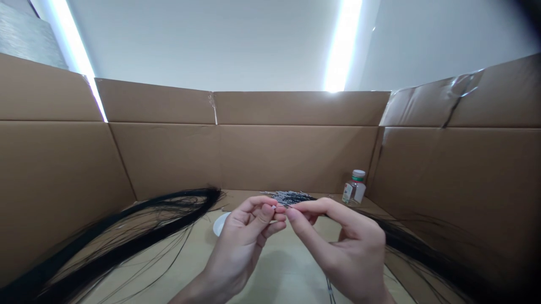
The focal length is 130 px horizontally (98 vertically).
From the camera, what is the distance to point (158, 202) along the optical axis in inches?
22.79

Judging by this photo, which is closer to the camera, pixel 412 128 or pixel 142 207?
pixel 412 128

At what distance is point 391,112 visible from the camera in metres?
0.535

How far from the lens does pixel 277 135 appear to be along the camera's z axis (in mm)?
631

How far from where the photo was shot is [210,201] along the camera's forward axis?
23.46 inches

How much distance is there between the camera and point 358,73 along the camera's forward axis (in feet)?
2.185

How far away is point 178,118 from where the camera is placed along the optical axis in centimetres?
56.3

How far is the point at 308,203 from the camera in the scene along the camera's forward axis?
14.4 cm

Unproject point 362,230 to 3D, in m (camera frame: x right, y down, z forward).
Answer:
(0.086, 0.093, 0.116)

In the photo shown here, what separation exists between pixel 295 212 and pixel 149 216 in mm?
622

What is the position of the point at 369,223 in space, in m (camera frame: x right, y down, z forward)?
(0.096, 0.089, 0.121)

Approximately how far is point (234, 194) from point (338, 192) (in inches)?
20.87

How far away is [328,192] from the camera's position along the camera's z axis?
687mm

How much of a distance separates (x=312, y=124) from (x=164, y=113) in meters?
0.638

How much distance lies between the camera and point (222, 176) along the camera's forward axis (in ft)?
2.243

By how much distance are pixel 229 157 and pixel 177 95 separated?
1.318 ft

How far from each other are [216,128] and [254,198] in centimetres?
52.2

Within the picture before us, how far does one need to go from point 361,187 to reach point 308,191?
23.7 centimetres

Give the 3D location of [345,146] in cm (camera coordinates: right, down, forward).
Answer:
(37.6, -3.2, 62.2)

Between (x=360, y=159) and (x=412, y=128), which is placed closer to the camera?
(x=412, y=128)
